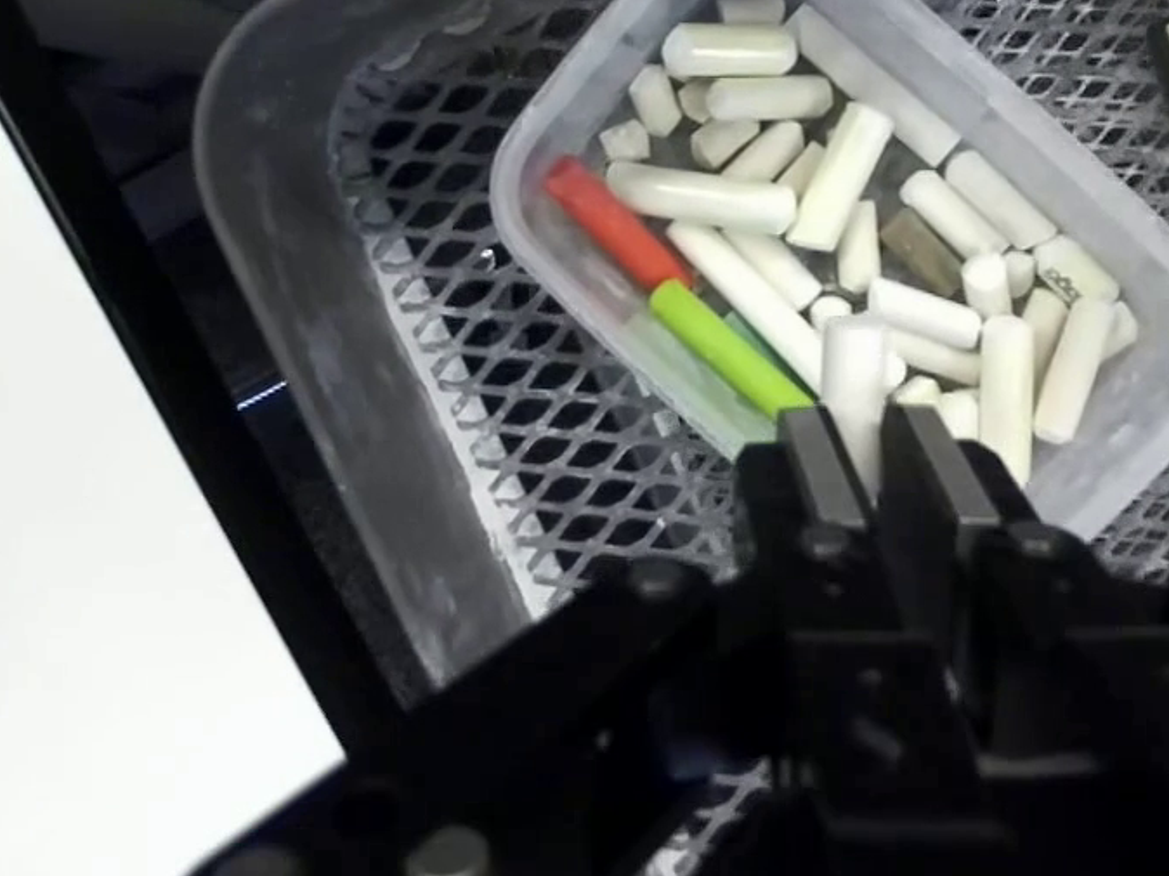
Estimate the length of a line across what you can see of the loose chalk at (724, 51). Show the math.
Real size ≈ 3.0 cm
Endpoints: (661, 51), (796, 51)
Apparent size = 796 - 661 = 135 px
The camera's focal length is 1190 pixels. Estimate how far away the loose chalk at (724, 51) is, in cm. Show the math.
Depth = focal length * real size / apparent size = 1190 * 3.0 / 135 = 26.4 cm
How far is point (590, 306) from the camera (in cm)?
24.4
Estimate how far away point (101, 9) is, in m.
0.534
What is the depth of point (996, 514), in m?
0.136
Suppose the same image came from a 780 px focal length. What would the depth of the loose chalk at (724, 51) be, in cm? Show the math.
Depth = focal length * real size / apparent size = 780 * 3.0 / 135 = 17.3 cm
